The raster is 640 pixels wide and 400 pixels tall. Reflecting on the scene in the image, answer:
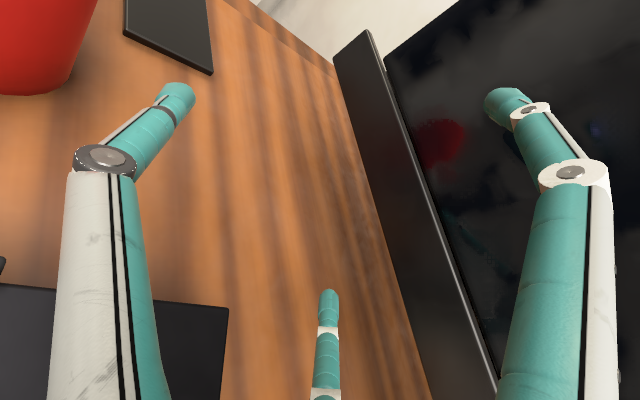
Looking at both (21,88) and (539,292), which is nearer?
(539,292)

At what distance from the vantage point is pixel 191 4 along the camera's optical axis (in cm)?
28.8

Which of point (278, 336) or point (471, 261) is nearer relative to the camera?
point (471, 261)

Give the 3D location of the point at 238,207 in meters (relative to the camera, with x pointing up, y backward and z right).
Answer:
(-0.006, -0.247, -0.070)

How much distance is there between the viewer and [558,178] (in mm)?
76

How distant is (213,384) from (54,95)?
7.55 inches

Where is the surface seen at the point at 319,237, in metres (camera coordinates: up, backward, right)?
(-0.041, -0.314, -0.001)

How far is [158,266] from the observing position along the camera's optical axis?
0.183 metres

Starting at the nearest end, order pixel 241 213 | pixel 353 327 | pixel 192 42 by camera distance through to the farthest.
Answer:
pixel 241 213 < pixel 192 42 < pixel 353 327

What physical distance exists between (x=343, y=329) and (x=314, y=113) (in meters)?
0.284

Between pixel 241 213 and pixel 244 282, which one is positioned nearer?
pixel 244 282

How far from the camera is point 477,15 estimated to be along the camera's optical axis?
0.190 meters

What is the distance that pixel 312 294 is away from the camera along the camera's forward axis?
0.274 meters

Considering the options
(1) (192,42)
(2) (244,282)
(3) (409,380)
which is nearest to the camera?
(2) (244,282)

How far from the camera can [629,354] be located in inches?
5.10

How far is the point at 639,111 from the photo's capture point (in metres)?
0.136

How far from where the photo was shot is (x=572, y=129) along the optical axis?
15.2cm

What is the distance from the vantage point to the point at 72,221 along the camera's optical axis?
63 millimetres

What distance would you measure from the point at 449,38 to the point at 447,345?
0.203 m

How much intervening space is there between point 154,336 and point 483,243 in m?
0.175

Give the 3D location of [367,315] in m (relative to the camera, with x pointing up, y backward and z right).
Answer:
(-0.131, -0.326, 0.054)

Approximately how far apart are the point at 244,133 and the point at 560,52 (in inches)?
9.68

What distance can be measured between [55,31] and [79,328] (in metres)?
0.162
